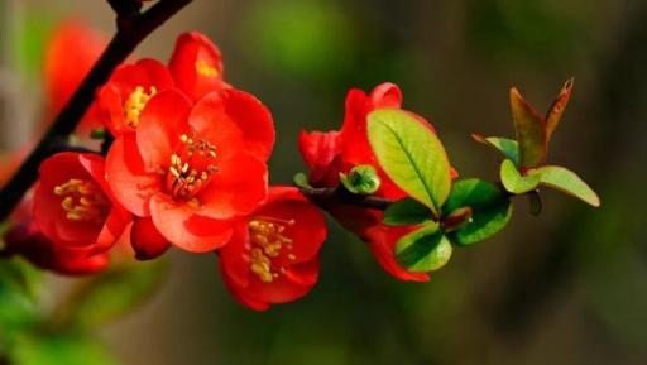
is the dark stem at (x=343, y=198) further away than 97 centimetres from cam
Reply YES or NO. NO
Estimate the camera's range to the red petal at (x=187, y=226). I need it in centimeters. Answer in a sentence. I'd estimate 39.8 centimetres.
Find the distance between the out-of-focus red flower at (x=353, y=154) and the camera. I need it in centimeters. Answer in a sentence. That's 41.1 centimetres.
